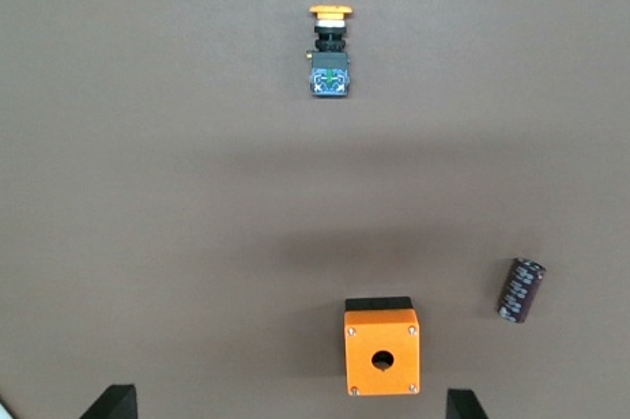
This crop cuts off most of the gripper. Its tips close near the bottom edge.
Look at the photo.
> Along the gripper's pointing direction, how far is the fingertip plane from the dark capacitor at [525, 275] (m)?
0.365
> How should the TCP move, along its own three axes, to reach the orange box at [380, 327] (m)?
0.061 right; 0.094 down; 0.339 forward
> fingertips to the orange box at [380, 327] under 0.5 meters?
Yes
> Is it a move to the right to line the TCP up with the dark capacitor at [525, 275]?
Yes
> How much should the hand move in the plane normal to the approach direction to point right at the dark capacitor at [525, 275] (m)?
0.212 right; 0.049 down
